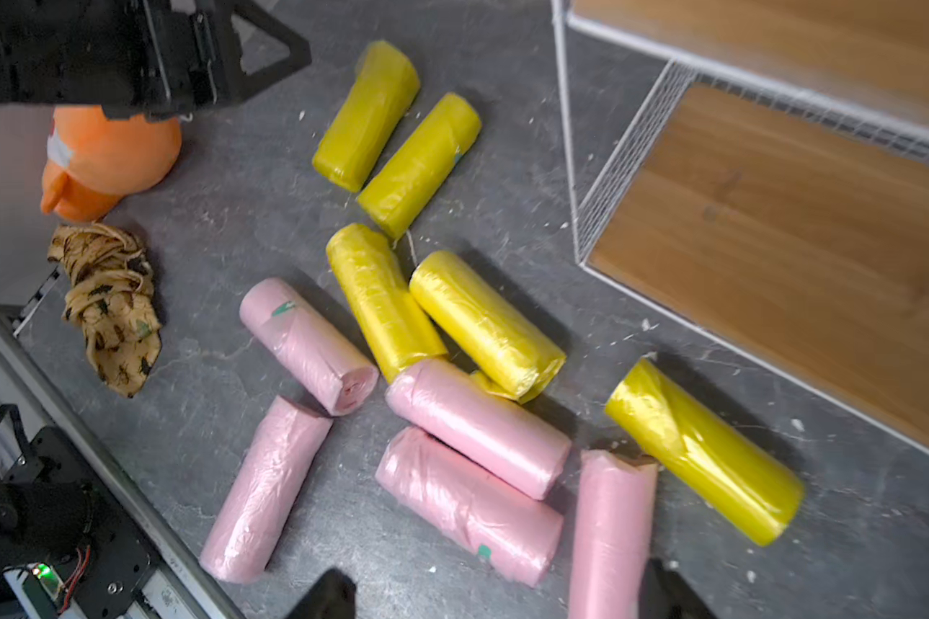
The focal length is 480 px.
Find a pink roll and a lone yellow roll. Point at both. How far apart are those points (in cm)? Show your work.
Pink roll: pixel (610, 568), depth ≈ 31.6 cm
Lone yellow roll: pixel (703, 455), depth ≈ 32.0 cm
Offset in the image plane ≈ 9.2 cm
Depth offset = 32.0 − 31.6 = 0.4 cm
Straight-line distance = √(offset in the image plane² + depth offset²) = √(9.2² + 0.4²) = 9.2 cm
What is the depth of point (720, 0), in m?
0.180
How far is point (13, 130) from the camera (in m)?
0.522
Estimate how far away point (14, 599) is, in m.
0.418
